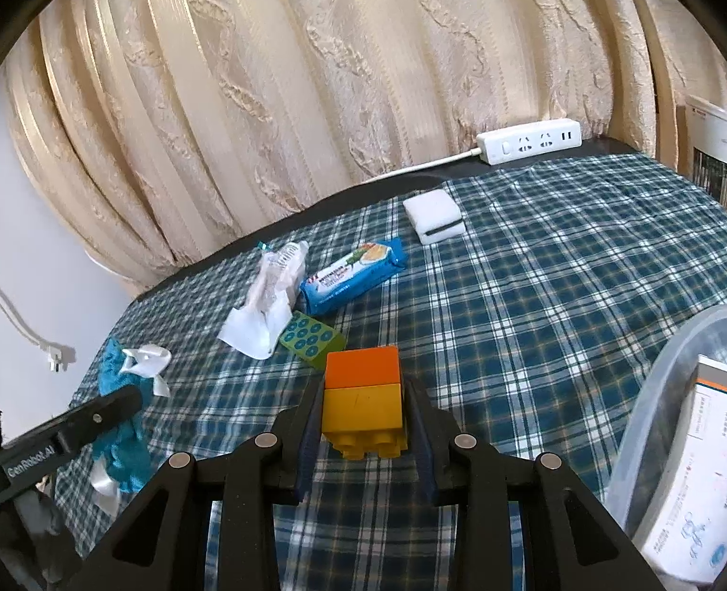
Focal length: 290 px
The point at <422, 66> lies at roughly 31.5 cm from the camera.
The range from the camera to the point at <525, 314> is 16.9 cm.
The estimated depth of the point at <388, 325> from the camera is 21.2 cm.
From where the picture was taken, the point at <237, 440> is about 17.8 cm away.
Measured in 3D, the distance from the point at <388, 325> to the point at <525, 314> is 9.7 cm.
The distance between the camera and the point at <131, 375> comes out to 14.3 cm.
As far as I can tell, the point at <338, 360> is 11.4 cm from the camera.
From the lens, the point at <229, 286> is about 38.8 cm away.
